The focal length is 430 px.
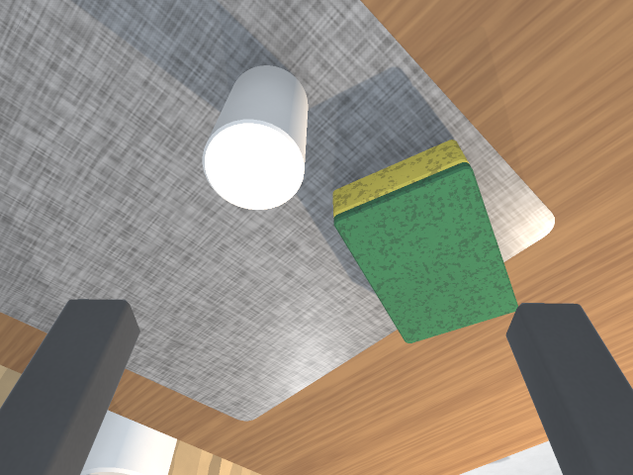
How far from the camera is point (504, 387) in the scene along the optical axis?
14.56 inches

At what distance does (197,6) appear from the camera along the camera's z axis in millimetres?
192

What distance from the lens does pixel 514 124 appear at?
0.225 m

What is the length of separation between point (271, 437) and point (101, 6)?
0.382 meters

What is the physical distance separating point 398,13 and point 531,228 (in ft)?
0.501

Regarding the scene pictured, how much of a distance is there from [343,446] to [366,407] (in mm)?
75

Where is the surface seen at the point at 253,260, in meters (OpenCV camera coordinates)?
(-0.041, 0.015, 0.283)

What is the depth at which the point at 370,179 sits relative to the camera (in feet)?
0.778

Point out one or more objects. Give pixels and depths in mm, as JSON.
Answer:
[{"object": "sponge", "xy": [425, 243], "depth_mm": 233}, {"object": "cylinder", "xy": [259, 141], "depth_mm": 159}]

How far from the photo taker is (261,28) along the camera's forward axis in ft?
0.647

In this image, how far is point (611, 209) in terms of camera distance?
0.845 ft

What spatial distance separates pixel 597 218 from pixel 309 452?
344 mm

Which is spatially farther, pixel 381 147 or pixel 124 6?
pixel 381 147

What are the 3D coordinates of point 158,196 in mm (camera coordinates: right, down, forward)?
(-92, -24, 253)

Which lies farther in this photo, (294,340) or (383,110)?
(294,340)

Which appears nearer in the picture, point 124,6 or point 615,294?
point 124,6

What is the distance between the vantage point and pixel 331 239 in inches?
10.72

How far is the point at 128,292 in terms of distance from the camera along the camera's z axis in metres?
0.302
